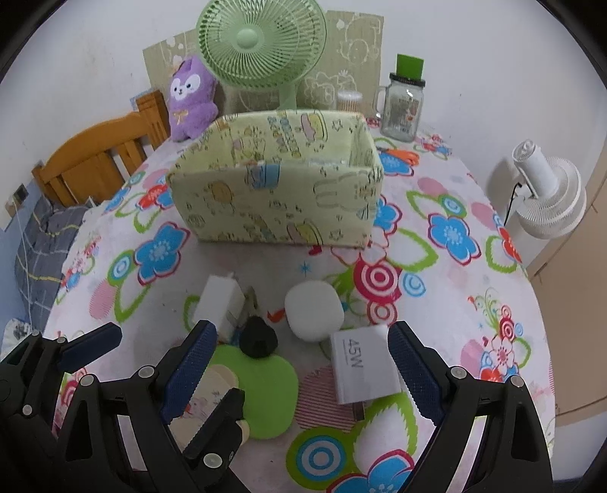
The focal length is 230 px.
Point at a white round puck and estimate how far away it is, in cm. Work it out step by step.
Pixel: (314, 310)
Edges: (287, 320), (341, 302)
Apparent span = √((341 - 287)² + (320 - 302)²) = 57 px
True span ≈ 4.6 cm
Depth = focal length × true span / apparent span = 230 × 4.6 / 57 = 18.6 cm
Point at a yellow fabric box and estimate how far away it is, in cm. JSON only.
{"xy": [273, 200], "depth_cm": 19.4}
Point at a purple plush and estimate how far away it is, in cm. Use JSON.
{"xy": [191, 96], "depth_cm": 37.9}
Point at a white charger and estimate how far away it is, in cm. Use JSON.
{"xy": [220, 303], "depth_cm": 17.3}
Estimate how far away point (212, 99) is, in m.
0.419
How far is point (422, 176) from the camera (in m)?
0.326
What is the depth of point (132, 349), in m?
0.181
